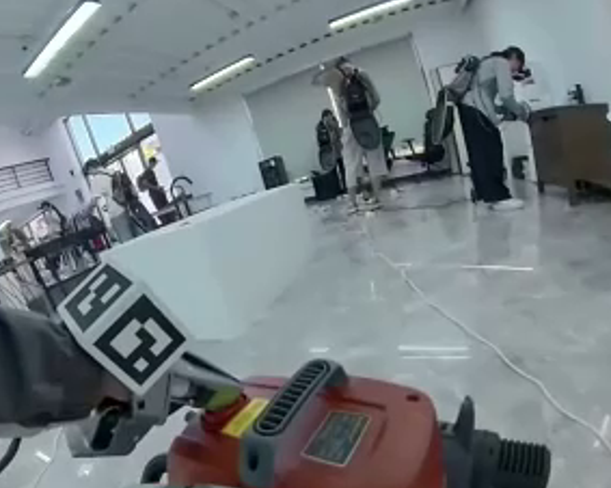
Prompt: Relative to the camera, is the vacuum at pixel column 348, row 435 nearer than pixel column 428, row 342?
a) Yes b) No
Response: a

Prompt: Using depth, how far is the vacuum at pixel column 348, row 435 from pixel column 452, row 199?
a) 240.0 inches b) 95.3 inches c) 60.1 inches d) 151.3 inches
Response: d

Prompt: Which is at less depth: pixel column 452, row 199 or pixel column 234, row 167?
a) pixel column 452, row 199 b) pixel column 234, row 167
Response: a

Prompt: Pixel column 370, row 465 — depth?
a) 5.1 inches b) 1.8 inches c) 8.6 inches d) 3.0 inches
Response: c

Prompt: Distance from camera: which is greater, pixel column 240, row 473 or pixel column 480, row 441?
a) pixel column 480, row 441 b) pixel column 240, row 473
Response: a

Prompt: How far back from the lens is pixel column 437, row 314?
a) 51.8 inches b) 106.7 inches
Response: a

